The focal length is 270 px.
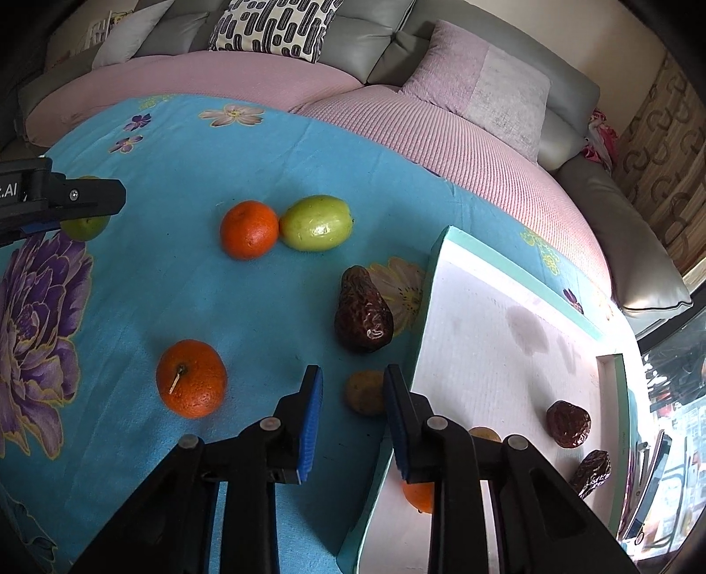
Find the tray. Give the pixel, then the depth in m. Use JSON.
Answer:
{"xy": [485, 335], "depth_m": 0.184}

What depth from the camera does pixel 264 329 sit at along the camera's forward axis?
144 millimetres

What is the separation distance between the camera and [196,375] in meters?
0.10

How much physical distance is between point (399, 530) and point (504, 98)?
824 millimetres

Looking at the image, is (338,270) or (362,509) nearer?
(362,509)

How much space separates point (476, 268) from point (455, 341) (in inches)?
2.94

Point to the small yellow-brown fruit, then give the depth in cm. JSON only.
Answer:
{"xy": [366, 392], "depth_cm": 12.6}

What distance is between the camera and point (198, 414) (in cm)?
10.0

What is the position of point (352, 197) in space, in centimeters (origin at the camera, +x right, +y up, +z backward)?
(0.0, 9.3, -22.4)

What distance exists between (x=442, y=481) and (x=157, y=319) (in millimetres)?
154

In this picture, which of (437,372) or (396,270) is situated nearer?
(437,372)

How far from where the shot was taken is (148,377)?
10.9 centimetres

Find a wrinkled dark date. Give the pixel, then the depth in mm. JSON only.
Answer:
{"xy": [362, 309], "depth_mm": 141}

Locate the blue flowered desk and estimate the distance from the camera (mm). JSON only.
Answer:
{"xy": [185, 282], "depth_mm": 142}

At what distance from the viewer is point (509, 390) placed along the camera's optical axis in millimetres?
166

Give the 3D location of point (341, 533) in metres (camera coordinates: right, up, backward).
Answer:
(-0.005, -0.114, -0.099)

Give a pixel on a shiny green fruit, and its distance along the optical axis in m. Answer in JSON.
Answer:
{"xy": [317, 223], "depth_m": 0.162}

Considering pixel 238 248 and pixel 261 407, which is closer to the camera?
pixel 261 407

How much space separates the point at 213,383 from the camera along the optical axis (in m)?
0.10

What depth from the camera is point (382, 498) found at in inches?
4.41

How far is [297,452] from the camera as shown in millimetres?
65

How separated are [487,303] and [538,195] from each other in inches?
14.33
